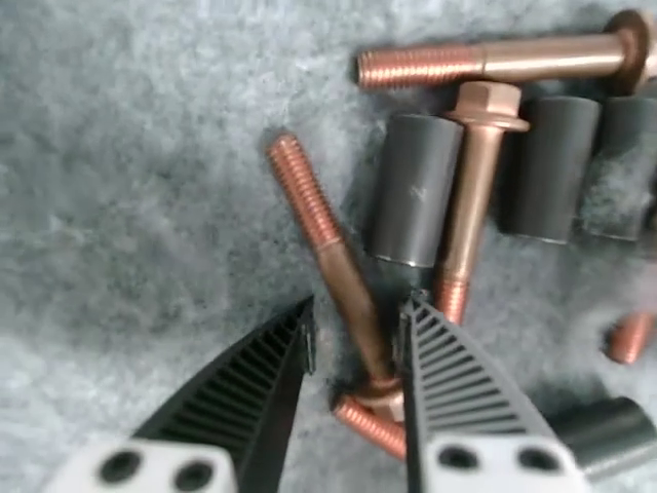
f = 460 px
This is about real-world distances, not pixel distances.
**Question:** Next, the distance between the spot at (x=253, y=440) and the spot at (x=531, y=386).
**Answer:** 8.9 cm

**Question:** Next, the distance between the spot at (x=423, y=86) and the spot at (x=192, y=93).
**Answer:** 5.7 cm

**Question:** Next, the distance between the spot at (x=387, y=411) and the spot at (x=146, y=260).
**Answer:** 7.3 cm

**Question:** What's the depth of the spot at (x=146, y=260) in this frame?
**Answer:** 11.4 cm

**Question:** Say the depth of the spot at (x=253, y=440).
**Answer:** 8.3 cm

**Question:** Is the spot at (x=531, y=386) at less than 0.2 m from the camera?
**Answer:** yes

